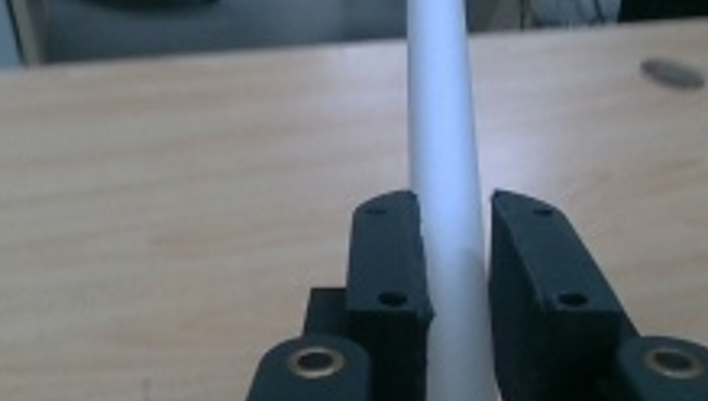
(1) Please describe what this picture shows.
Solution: The picture shows a long white rod positioned between the two black jaws of a gripper, above a light wood-grain tabletop.
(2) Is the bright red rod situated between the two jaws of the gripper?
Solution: Yes, but the rod is white.
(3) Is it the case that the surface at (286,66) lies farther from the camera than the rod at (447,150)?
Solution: yes
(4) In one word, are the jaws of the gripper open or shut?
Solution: Open
